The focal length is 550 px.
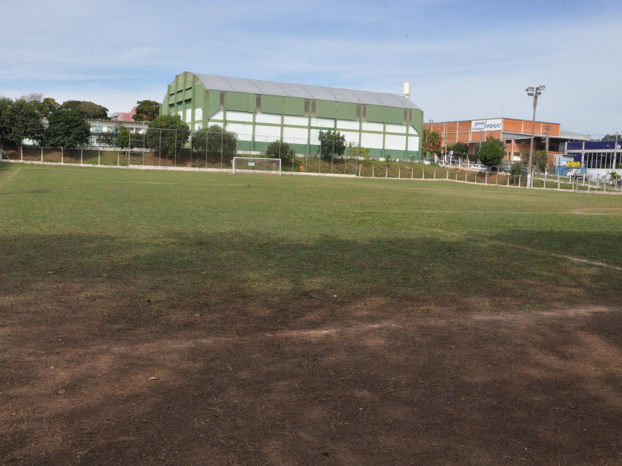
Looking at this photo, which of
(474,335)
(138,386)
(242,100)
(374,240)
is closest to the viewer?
(138,386)

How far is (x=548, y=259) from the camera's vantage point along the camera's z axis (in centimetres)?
1009

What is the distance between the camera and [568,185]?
5736 centimetres

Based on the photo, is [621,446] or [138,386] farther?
[138,386]

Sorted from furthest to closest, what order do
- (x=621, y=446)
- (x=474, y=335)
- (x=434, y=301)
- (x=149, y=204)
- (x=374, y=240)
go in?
1. (x=149, y=204)
2. (x=374, y=240)
3. (x=434, y=301)
4. (x=474, y=335)
5. (x=621, y=446)

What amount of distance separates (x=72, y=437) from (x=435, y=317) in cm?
390

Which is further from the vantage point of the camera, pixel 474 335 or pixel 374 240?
pixel 374 240

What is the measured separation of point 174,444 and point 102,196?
18528 millimetres

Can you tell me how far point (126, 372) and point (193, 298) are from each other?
2253 mm

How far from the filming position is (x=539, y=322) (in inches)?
236

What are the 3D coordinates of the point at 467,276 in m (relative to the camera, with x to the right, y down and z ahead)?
(2.36, 0.66, 8.30)

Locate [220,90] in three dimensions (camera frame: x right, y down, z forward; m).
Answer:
(-12.52, -19.60, 76.26)

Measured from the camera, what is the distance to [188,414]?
3.58 m

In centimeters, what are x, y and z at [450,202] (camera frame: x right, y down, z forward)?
(634, -138, 2499)

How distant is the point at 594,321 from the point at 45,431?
5498 millimetres

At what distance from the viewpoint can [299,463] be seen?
10.1 feet

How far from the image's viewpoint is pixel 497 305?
6663 mm

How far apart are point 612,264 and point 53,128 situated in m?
66.2

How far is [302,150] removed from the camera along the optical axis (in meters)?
79.5

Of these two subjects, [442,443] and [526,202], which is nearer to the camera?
[442,443]

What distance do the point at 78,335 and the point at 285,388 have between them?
2210mm

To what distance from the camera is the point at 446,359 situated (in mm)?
4710

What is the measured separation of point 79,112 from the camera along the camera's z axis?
221ft
